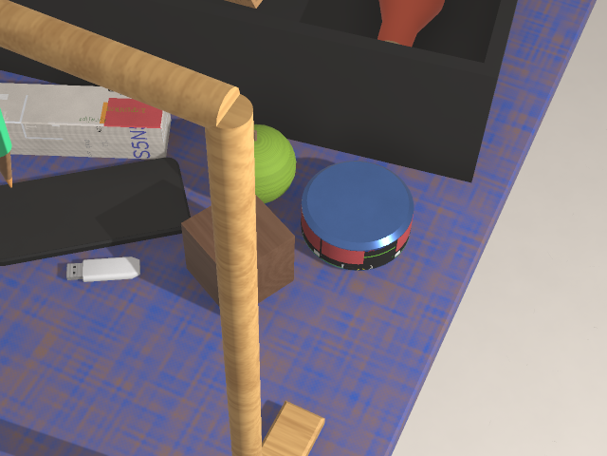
Please determine how far apart the can at 357,215 and the plug at 104,269 are.
Answer: Around 192 mm.
For the log: distance between the surface at 467,67 and the surface at 153,92?
Answer: My estimate is 429 mm.
Give me the depth of the plug at 104,269.
Answer: 767 mm or so.
Please report the distance between the lens and the surface at 423,56.
Answer: It's 746 mm away.
